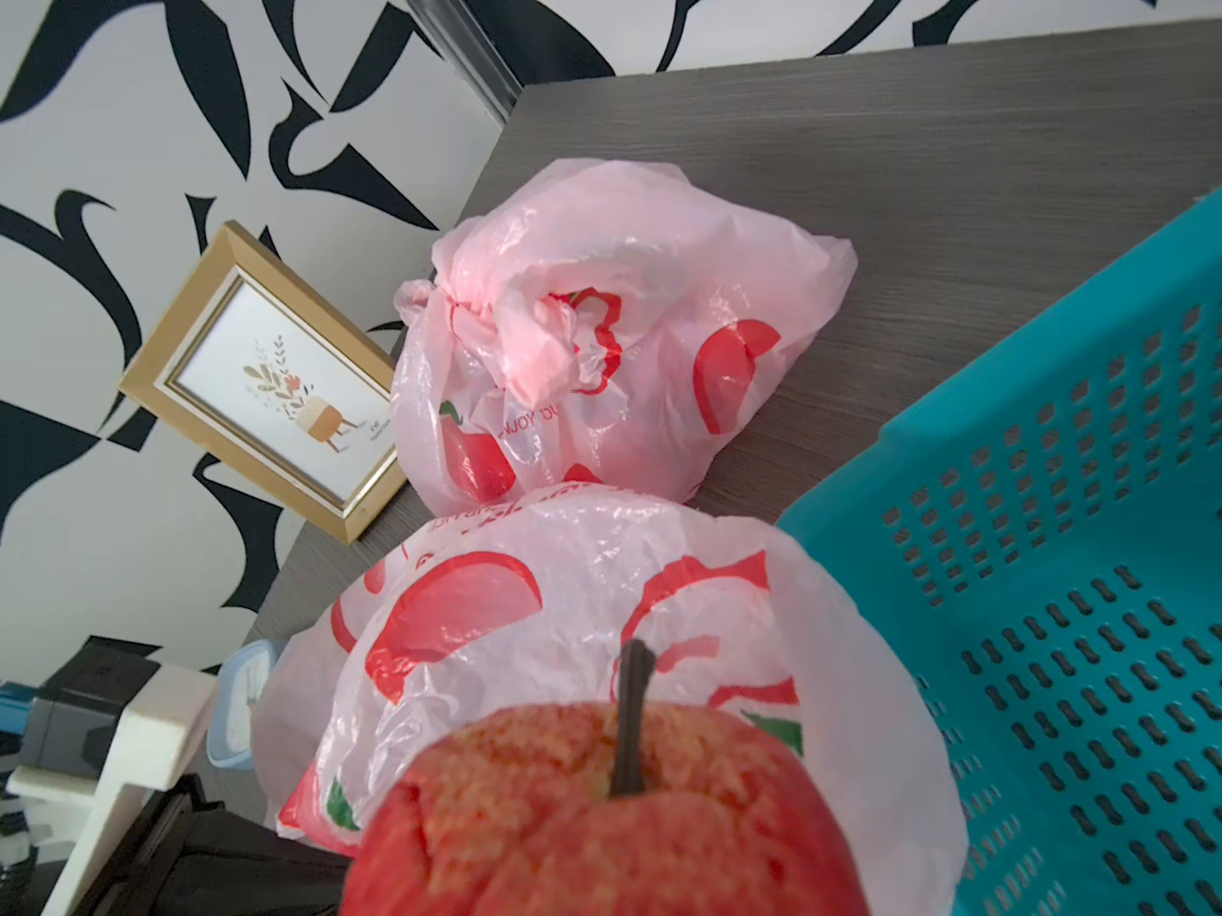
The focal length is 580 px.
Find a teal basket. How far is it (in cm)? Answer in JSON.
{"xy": [1149, 540], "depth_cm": 22.2}
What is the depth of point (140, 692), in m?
0.202
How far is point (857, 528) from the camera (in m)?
0.193
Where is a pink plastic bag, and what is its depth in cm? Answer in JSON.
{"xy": [621, 309], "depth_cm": 24.8}
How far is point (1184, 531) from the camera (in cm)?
21.8
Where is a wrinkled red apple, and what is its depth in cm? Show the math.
Location: (506, 881)
Endpoints: (350, 872), (855, 872)
Size in the image = 855 − 350 = 505 px
Real size ≈ 5.9 cm
Depth = focal length × real size ÷ size in the image = 580 × 5.9 ÷ 505 = 6.8 cm
